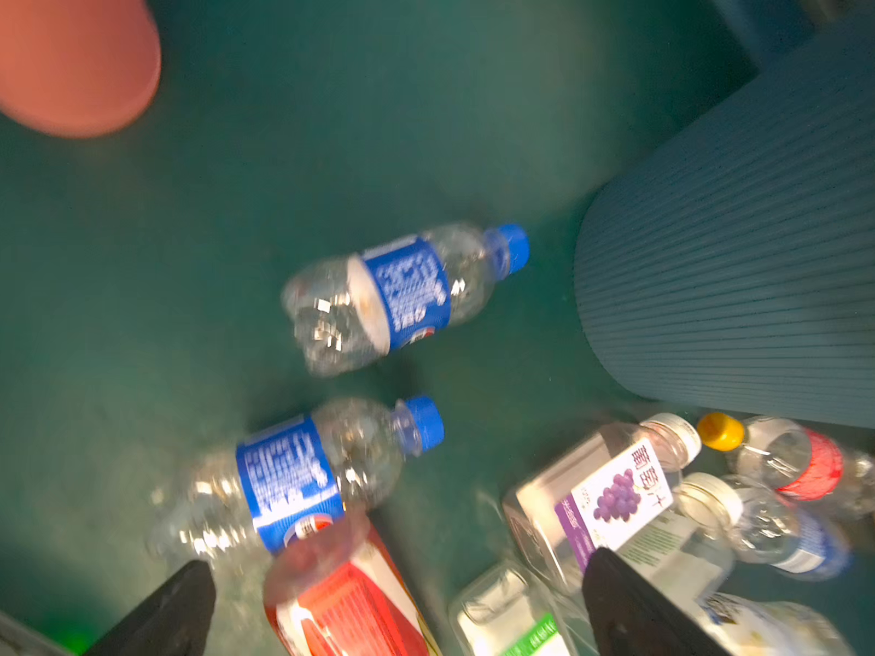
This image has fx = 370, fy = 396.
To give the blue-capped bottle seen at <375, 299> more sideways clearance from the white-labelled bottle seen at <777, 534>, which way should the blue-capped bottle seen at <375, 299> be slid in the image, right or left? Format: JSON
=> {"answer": "left"}
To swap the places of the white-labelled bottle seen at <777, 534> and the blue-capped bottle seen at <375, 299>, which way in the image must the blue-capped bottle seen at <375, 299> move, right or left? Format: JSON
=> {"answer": "right"}
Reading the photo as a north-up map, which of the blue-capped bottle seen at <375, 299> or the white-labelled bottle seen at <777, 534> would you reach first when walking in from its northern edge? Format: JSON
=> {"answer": "the blue-capped bottle"}
